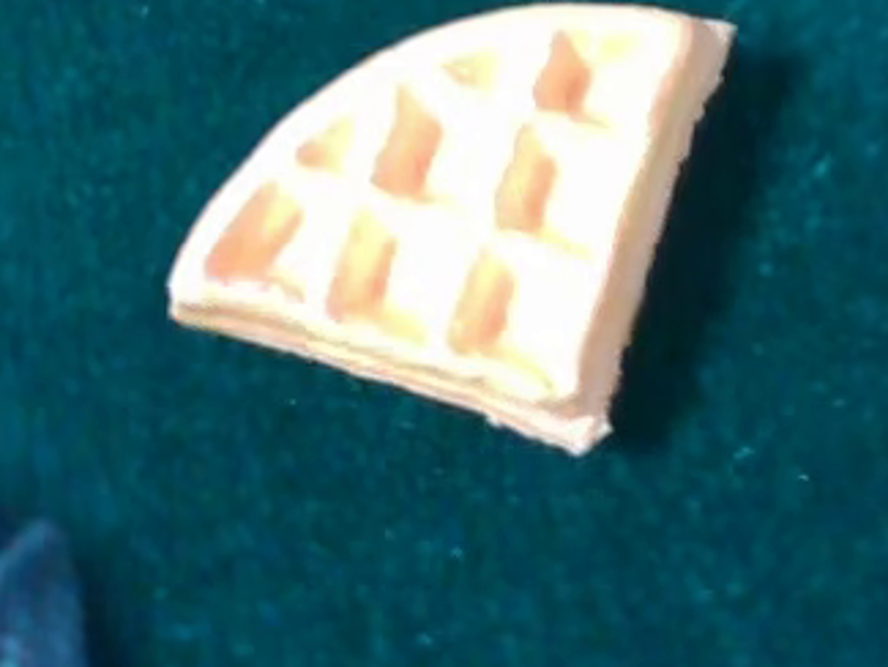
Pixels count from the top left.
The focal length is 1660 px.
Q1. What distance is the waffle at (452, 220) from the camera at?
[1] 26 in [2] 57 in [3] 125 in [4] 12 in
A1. 4

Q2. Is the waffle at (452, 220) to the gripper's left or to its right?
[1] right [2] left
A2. 2

